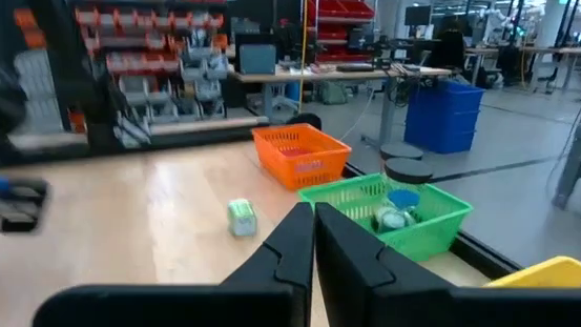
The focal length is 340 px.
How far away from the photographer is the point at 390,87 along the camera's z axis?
2917mm

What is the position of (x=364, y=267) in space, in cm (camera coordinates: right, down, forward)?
(1.4, 2.0, 6.6)

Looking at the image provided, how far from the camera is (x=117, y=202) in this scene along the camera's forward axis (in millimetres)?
463

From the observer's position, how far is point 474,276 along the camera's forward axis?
1.126 feet

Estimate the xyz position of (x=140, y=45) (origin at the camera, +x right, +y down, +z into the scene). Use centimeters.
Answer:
(-91.7, -71.8, 202.5)

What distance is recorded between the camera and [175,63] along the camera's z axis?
211.9cm

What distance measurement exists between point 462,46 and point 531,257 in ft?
11.422

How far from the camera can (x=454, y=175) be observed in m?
2.652

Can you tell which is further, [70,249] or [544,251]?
[544,251]

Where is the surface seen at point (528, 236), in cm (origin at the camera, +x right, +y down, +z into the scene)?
(129.3, 39.3, 188.6)

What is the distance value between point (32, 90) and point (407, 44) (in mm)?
4166

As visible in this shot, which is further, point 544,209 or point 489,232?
point 544,209

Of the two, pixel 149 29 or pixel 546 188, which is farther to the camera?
pixel 546 188

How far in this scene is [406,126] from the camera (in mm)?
3408

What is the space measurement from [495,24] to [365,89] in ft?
6.545

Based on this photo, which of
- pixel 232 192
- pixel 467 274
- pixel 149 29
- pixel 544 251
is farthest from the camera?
pixel 149 29

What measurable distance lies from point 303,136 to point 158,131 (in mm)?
319

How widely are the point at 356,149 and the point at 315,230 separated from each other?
3026 mm

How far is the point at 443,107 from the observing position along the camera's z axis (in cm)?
297.8

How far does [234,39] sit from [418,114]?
192.0 centimetres

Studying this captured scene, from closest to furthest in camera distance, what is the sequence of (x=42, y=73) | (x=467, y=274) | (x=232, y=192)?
(x=467, y=274), (x=232, y=192), (x=42, y=73)

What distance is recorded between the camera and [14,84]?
38.6 centimetres

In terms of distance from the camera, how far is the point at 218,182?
1.747ft
